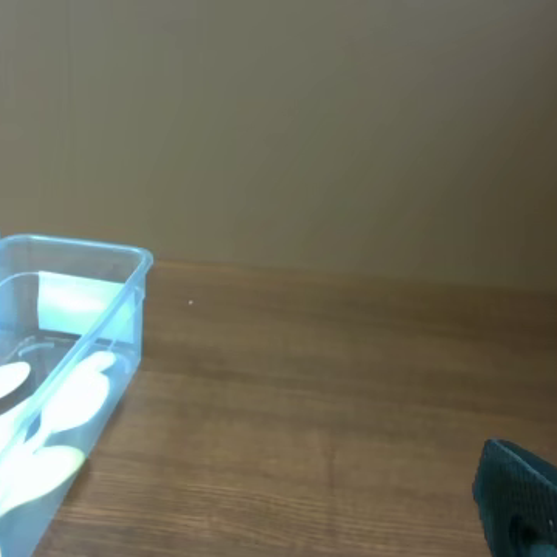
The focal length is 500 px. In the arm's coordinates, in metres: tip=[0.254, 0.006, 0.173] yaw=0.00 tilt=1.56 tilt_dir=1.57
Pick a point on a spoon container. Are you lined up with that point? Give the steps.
Spoon container: at (85, 406)
Spot straight below the gripper: below the picture
Error right in the picture: about -0.094 m
Error up in the picture: about 0.208 m
Picture right, in the arm's axes = (cos(yaw), sin(yaw)) = (cos(0.00), sin(0.00)) = (1.000, 0.000)
Picture up, in the arm's axes = (-sin(yaw), cos(yaw)) = (0.000, 1.000)
Move = error right * picture right + error up * picture up = -0.094 * (1.000, 0.000) + 0.208 * (0.000, 1.000) = (-0.094, 0.208) m
New position = tip + move = (0.254, 0.006) + (-0.094, 0.208) = (0.160, 0.214) m
Length of the move = sqrt((-0.094)^2 + 0.208^2) = 0.228 m
Lined up (within 0.02 m)? 0.228 >= 0.02, so no
